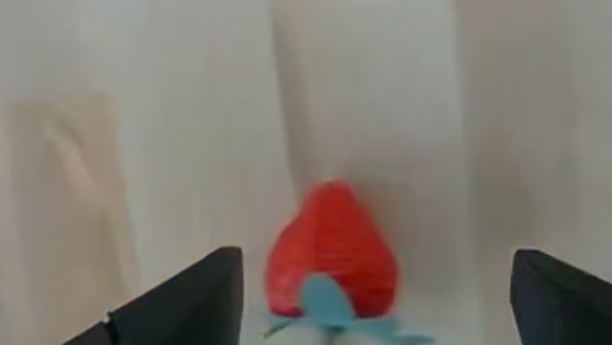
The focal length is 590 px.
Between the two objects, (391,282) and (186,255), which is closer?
(391,282)

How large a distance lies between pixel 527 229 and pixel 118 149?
11.3 centimetres

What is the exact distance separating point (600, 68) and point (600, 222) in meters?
0.042

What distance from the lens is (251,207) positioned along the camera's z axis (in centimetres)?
16.0

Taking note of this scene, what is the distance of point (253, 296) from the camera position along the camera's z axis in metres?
0.164

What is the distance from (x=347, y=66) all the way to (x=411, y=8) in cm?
2.2

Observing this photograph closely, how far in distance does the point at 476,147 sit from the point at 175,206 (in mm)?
83

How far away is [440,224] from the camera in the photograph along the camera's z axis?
0.160m

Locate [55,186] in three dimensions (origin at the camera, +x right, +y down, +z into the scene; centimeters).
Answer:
(-6.7, 0.4, 16.0)

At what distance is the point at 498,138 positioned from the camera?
0.512 feet

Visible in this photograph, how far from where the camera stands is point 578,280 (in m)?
0.089

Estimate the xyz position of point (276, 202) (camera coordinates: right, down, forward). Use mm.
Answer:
(-8, 8, 160)

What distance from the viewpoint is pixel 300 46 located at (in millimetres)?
153

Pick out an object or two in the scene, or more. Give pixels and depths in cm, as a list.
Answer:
- red toy strawberry (331,247): 13.8 cm

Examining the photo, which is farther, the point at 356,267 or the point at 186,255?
the point at 186,255

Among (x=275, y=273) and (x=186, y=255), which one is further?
(x=186, y=255)

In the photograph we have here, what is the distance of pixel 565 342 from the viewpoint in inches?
3.37

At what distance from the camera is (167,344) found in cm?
7.0
